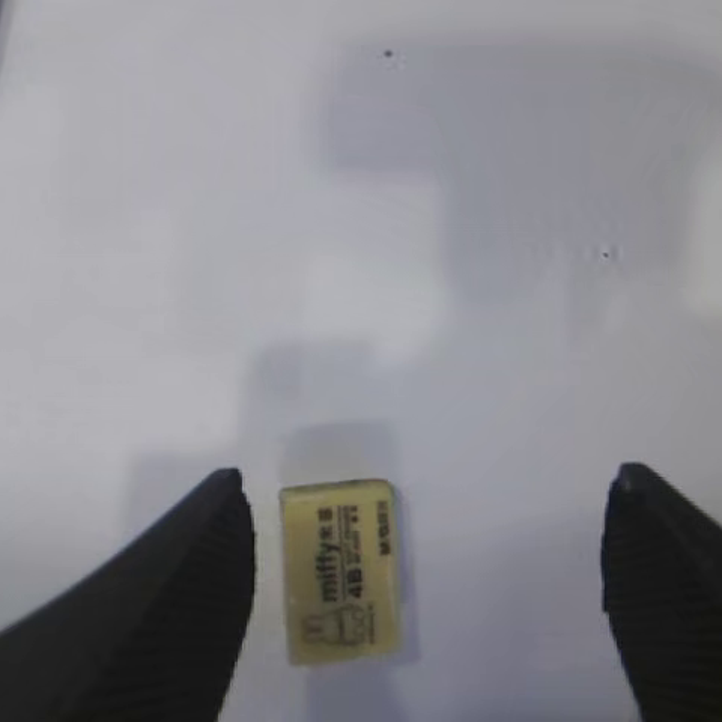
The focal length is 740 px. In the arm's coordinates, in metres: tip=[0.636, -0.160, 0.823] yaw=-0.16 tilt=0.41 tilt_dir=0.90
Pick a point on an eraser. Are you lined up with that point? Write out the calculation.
Eraser: at (340, 567)
Going straight down, the gripper lands at: (385, 439)
Offset right in the picture ~ -0.012 m
Offset up in the picture ~ -0.021 m
Picture right, in the arm's axes = (cos(yaw), sin(yaw)) = (cos(-0.16), sin(-0.16)) = (0.987, -0.159)
Picture up, in the arm's axes = (-sin(yaw), cos(yaw)) = (0.159, 0.987)
Move = offset right * picture right + offset up * picture up = -0.012 * (0.987, -0.159) + (-0.021) * (0.159, 0.987) = (-0.015, -0.019) m
New position = tip + move = (0.636, -0.160) + (-0.015, -0.019) = (0.621, -0.179) m
Length of the move = sqrt((-0.015)**2 + (-0.019)**2) = 0.024 m
Lined up (within 0.02 m)? 0.024 >= 0.02, so no
